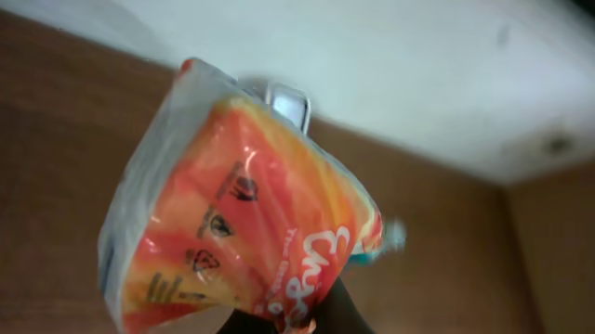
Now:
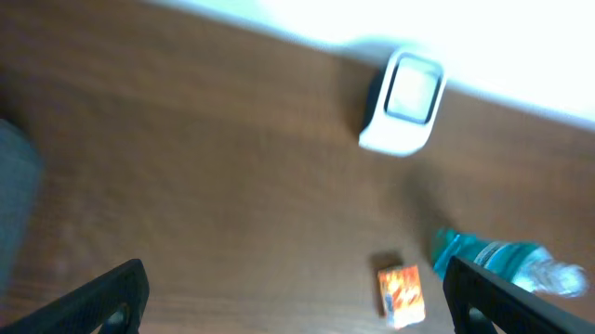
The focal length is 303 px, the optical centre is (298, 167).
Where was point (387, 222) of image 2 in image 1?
hidden
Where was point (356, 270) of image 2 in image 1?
hidden
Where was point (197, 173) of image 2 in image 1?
[91, 180]
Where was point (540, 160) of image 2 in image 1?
[391, 172]
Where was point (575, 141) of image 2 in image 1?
[413, 160]
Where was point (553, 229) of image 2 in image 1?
[406, 224]
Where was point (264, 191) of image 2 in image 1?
hidden
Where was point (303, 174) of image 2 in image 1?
hidden
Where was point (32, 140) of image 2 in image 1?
out of view
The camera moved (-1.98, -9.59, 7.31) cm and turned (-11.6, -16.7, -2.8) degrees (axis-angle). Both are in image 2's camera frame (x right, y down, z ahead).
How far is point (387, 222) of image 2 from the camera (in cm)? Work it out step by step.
Match in image 1: hidden, so can't triangulate
Depth ~ 46.5 cm
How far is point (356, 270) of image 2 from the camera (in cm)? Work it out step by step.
Match in image 1: hidden, so can't triangulate
Depth ~ 44.1 cm
